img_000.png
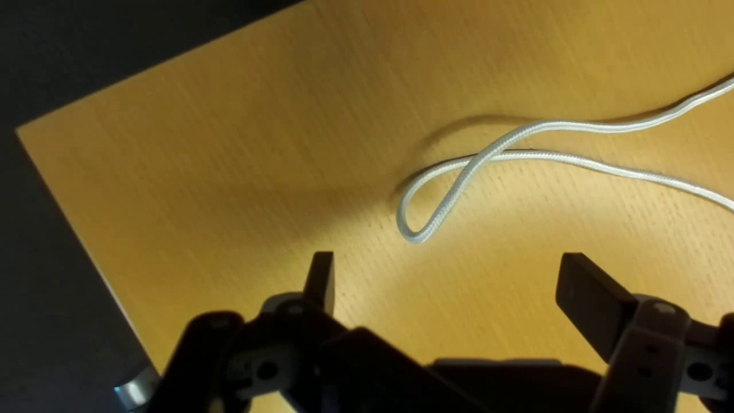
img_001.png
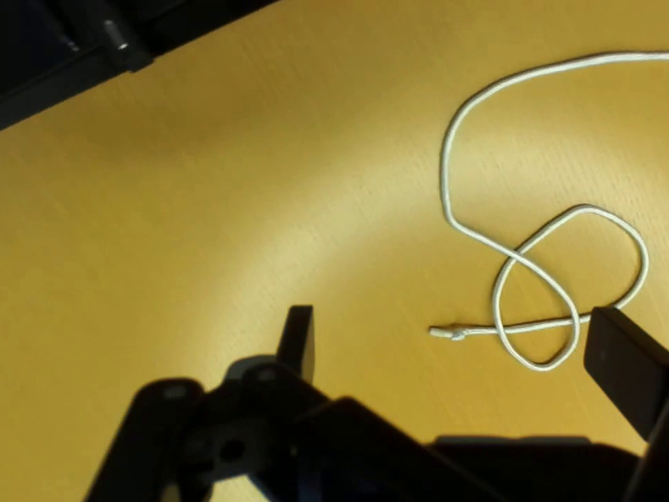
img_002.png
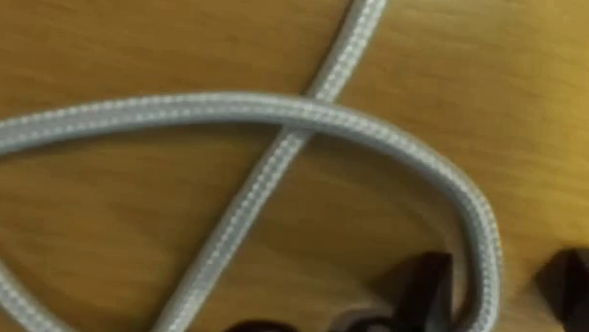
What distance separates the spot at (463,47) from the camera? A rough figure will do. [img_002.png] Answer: About 15 cm.
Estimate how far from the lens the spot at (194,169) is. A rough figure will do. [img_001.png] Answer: About 41 cm.
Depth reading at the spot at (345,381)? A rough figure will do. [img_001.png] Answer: About 48 cm.
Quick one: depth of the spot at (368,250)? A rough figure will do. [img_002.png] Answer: About 16 cm.
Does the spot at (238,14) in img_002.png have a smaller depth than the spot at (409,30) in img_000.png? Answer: Yep.
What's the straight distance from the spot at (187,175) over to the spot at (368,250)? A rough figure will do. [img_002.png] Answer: About 4 cm.
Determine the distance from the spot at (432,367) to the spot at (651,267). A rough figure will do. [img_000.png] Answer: About 27 cm.
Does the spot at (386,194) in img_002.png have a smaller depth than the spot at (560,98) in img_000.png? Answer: Yep.
